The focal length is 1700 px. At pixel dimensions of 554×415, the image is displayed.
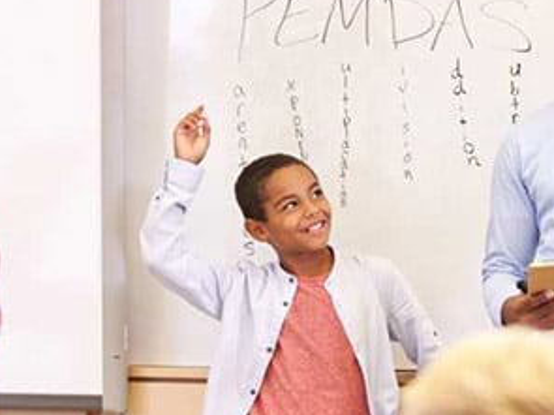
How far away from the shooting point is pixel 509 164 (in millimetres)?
3606

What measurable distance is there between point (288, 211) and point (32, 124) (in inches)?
28.6

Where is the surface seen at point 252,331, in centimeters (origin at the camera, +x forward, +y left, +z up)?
(377, 5, -27)

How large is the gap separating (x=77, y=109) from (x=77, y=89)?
1.9 inches

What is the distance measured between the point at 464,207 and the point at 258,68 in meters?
0.58

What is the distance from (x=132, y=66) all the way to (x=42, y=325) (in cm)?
64

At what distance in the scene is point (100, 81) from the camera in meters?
4.03

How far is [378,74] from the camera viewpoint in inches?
153

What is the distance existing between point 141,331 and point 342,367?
0.61 m

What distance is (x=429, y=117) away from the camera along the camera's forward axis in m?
3.86

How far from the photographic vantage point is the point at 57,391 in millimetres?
4070

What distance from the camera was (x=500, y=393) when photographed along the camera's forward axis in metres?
1.12

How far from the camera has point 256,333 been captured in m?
3.75

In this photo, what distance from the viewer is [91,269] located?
4043mm

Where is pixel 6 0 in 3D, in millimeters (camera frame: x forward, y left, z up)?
(4109, 629, 484)

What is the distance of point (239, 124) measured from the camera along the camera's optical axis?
4002 millimetres

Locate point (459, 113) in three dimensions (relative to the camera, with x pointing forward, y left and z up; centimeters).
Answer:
(384, -41, 21)

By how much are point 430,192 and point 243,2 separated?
63 cm
